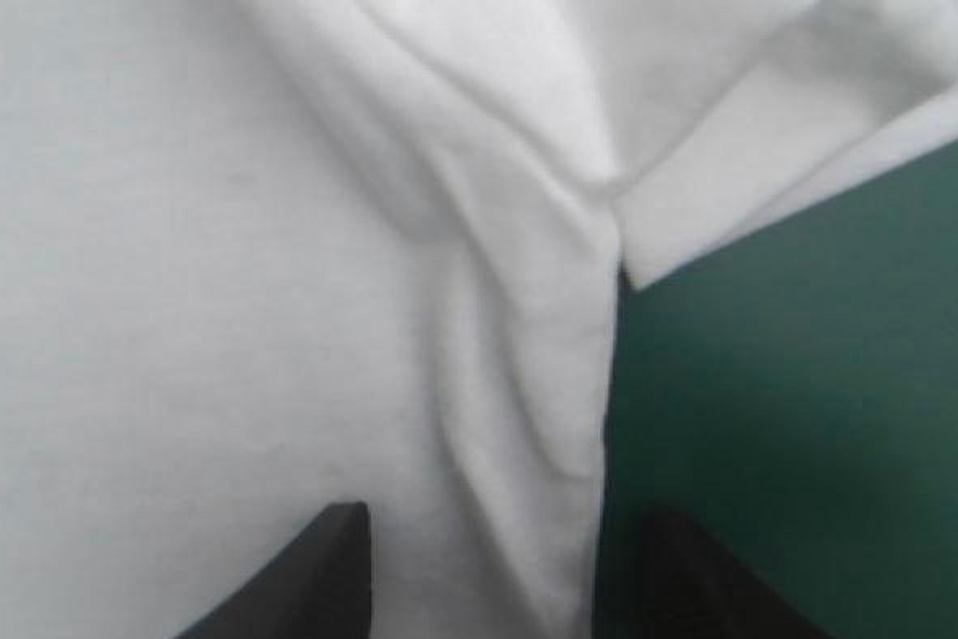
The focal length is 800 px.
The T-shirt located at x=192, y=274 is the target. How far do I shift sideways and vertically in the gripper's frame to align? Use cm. Go 4.6 centimetres to the left and 4.2 centimetres up.
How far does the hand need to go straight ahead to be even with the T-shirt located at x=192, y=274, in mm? The T-shirt located at x=192, y=274: 11 millimetres.
